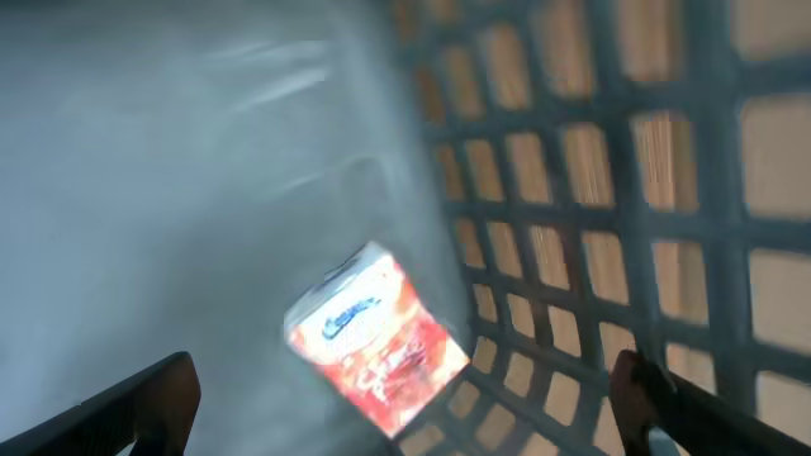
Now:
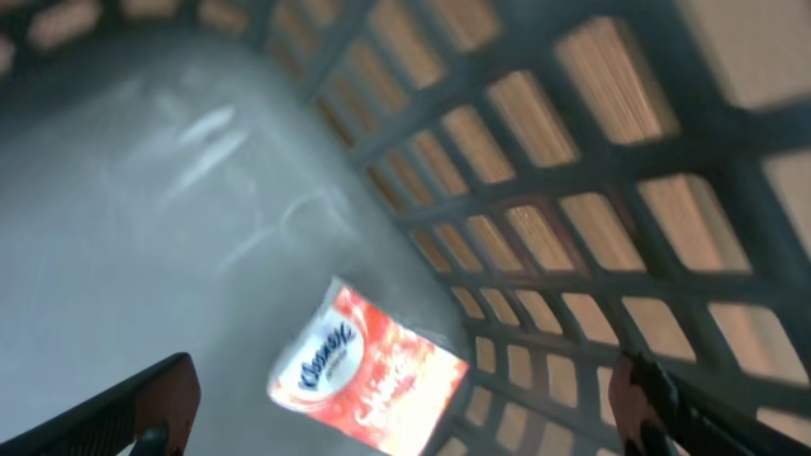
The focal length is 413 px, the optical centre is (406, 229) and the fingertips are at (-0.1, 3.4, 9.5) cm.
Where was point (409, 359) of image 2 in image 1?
[423, 339]
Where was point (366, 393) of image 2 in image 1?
[376, 361]
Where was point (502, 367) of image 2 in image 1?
[499, 371]
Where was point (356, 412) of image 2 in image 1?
[360, 376]
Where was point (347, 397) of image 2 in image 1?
[357, 359]
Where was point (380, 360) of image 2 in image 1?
[398, 333]
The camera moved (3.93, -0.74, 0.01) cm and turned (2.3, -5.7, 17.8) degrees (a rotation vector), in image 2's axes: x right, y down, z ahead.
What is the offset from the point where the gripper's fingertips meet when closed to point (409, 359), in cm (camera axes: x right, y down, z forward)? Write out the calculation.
Same point in image 1: (423, 339)
Lens distortion: small
With the camera's turn undone = (423, 339) rotated by (-2.3, 5.7, -17.8) degrees = (501, 341)
Disparity in x = 501 - 409 = 92 px
Pixels from centre = 501 - 406 = 95 px
Depth = (focal length * move right - pixels from centre * move ahead) / disparity = (413 * 3.93 - 95 * 0.01) / 92 = (1623.09 - 0.95) / 92 = 1622.14 / 92 = 17.6 cm
Right of the camera = (x - centre x) * depth / focal length = (409 - 406) * 17.6 / 413 = 0.1 cm
Down from the camera = (y - centre y) * depth / focal length = (359 - 229) * 17.6 / 413 = 5.5 cm
From the fingertips = (right, down, depth) - fingertips = (0.1, 5.5, 17.6) - (-0.1, 3.4, 9.5) = (0.2, 2.1, 8.1) cm
Between the fingers? no
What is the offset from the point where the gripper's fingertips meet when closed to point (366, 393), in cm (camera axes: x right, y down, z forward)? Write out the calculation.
Same point in image 1: (376, 361)
Lens distortion: small
With the camera's turn undone = (376, 361) rotated by (-2.3, 5.7, -17.8) degrees = (461, 376)
Disparity in x = 461 - 366 = 95 px
Pixels from centre = 461 - 406 = 55 px
Depth = (focal length * move right - pixels from centre * move ahead) / disparity = (413 * 3.93 - 55 * 0.01) / 95 = (1623.09 - 0.55) / 95 = 1622.54 / 95 = 17.1 cm
Right of the camera = (x - centre x) * depth / focal length = (366 - 406) * 17.1 / 413 = -1.7 cm
Down from the camera = (y - centre y) * depth / focal length = (393 - 229) * 17.1 / 413 = 6.8 cm
From the fingertips = (right, down, depth) - fingertips = (-1.7, 6.8, 17.1) - (-0.1, 3.4, 9.5) = (-1.6, 3.4, 7.6) cm
Between the fingers? no
